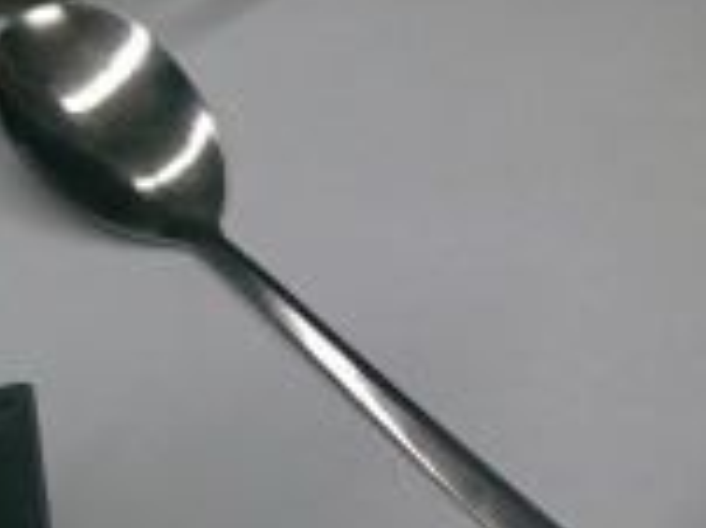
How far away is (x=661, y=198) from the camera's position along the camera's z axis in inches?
8.02

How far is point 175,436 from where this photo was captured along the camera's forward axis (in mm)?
158

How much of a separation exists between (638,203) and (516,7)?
0.225 ft

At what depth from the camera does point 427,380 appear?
0.168 m

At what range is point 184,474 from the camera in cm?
15.4

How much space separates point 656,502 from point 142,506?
0.079 meters

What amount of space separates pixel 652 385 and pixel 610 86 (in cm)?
8.4

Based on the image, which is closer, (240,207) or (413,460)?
(413,460)

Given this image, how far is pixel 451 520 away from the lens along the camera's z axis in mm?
151

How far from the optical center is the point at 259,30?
0.761 feet

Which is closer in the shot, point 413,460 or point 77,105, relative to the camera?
point 413,460

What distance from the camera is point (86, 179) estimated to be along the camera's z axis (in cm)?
18.7

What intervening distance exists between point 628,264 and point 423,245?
40mm

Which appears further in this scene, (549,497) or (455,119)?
(455,119)

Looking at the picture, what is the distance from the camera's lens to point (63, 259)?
0.182 meters

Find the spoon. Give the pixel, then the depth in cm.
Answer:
(395, 422), 16.2 cm

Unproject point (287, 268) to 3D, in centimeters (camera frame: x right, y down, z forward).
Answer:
(-1.1, 0.1, 18.4)

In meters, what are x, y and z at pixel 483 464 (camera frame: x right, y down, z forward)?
(0.021, 0.032, 0.158)
